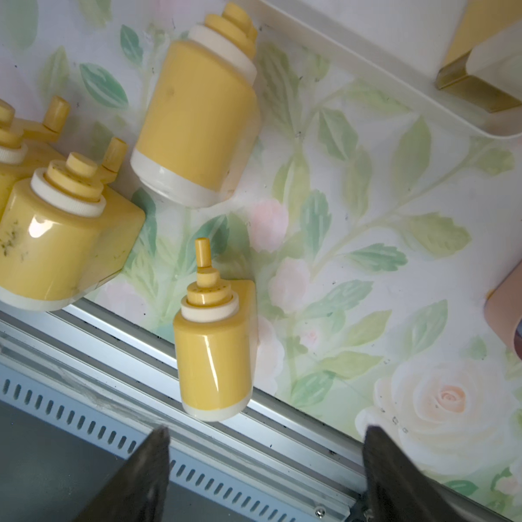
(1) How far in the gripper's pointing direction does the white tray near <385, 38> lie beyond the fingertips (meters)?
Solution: 0.172 meters.
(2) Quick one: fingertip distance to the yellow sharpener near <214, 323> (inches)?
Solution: 3.2 inches.
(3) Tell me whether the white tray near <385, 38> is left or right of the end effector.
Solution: Right.
